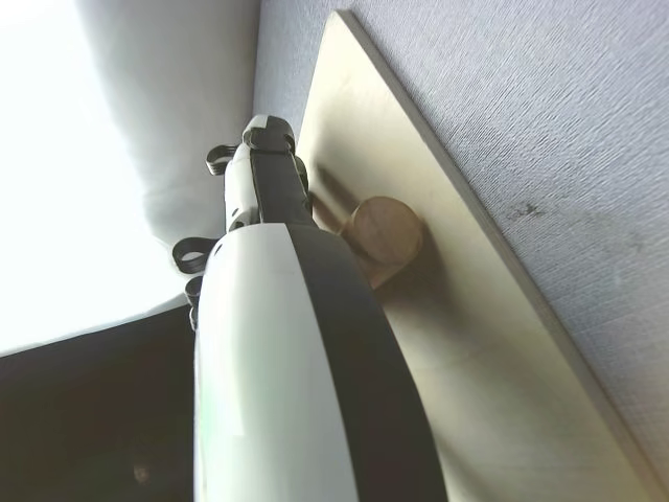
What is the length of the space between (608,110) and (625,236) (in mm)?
28

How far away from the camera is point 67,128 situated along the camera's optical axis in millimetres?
215

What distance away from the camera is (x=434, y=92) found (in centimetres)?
10.7

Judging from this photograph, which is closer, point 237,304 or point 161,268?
point 237,304

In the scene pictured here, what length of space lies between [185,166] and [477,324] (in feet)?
0.89

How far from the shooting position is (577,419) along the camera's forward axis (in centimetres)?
9.1

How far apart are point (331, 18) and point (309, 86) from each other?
0.04 m

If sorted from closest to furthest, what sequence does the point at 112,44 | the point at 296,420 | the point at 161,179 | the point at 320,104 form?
the point at 296,420
the point at 320,104
the point at 112,44
the point at 161,179

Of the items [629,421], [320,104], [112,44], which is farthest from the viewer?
[112,44]

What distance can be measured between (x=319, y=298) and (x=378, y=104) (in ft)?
0.30

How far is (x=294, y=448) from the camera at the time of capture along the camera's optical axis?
0.05m

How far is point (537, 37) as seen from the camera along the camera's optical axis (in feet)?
0.25

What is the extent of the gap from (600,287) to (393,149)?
3.19 inches

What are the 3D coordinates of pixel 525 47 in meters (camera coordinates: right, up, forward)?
(0.044, 0.057, 0.079)

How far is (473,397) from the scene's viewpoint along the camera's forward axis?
0.13 metres

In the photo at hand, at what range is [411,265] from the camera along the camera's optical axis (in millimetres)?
136

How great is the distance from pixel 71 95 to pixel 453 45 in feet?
0.78

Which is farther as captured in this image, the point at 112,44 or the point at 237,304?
the point at 112,44

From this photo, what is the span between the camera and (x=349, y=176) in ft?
0.51

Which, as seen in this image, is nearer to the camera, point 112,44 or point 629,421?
point 629,421

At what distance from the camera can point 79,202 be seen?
265 millimetres

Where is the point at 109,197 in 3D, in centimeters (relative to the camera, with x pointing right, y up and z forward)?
(-20.2, 6.9, 27.3)

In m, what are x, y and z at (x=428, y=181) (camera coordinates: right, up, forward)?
(0.028, 0.034, 0.113)
